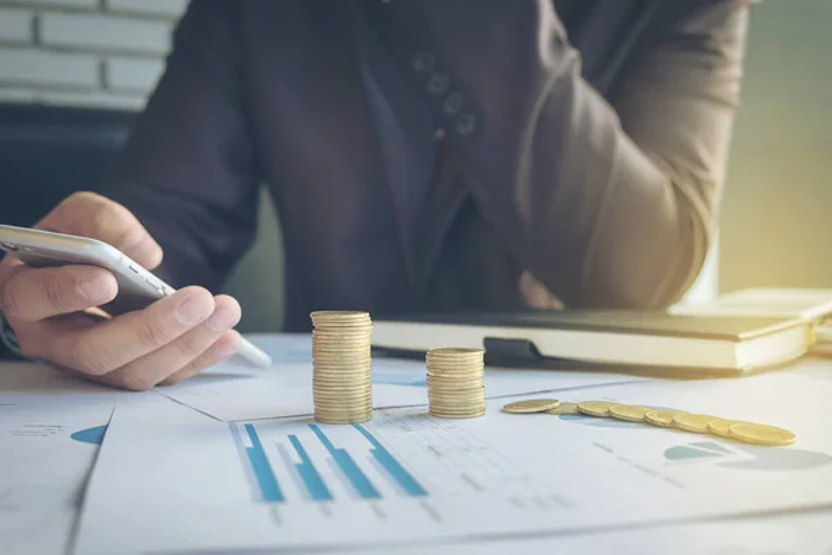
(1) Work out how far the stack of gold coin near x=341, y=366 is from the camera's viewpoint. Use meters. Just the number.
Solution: 0.48
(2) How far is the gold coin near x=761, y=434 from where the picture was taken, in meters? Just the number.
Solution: 0.44
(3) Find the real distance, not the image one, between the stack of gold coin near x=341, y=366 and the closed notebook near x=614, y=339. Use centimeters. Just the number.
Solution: 16
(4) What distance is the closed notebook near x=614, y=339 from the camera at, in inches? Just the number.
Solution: 23
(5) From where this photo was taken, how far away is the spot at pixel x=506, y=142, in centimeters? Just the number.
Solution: 70
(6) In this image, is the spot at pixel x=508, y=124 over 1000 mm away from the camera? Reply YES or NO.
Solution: NO
